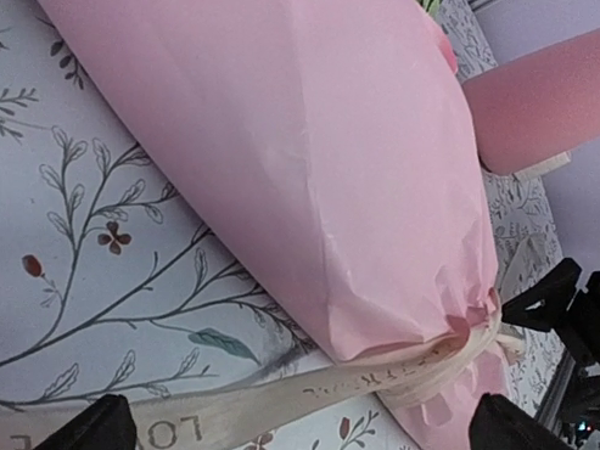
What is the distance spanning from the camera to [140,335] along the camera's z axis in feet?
0.46

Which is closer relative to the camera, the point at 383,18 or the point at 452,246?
the point at 383,18

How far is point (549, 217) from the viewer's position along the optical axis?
65.8cm

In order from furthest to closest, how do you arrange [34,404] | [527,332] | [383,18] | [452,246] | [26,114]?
[527,332]
[452,246]
[383,18]
[26,114]
[34,404]

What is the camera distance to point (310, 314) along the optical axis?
0.542 feet

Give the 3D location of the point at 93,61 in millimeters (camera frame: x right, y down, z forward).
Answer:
(-76, -60, 132)

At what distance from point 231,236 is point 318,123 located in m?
0.06

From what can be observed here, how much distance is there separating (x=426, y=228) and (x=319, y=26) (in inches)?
3.76

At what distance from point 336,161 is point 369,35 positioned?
0.173 ft

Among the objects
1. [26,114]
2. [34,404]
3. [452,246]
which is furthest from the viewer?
[452,246]

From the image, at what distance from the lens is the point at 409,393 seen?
19.1cm

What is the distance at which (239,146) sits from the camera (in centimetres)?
13.4

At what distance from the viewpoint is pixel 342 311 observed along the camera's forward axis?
0.16 m

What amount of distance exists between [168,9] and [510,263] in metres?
0.43

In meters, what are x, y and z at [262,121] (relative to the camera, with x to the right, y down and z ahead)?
(-0.012, -0.034, 0.131)

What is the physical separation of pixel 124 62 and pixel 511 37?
0.87m

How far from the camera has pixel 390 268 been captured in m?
0.16

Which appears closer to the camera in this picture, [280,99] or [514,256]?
[280,99]

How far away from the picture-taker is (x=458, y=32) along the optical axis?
568 millimetres

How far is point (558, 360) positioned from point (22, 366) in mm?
627

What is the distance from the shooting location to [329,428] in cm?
18.7

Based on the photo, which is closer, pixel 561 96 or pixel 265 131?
pixel 265 131

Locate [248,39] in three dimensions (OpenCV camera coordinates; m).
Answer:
(-0.017, -0.060, 0.124)
